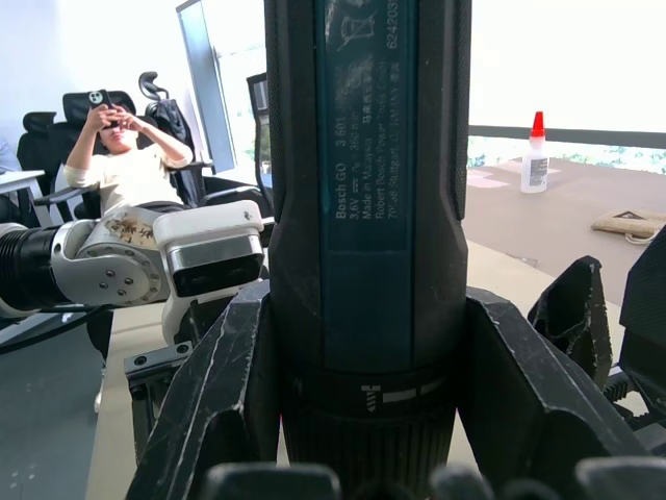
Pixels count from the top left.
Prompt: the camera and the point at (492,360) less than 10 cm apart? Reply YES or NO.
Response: YES

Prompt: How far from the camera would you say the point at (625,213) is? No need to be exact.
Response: 49 cm

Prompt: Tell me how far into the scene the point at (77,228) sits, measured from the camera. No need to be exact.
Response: 27 cm

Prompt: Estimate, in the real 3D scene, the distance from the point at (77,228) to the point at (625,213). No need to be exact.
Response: 57 cm

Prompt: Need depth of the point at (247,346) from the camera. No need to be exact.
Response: 6 cm

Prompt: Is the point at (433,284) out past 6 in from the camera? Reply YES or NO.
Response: NO

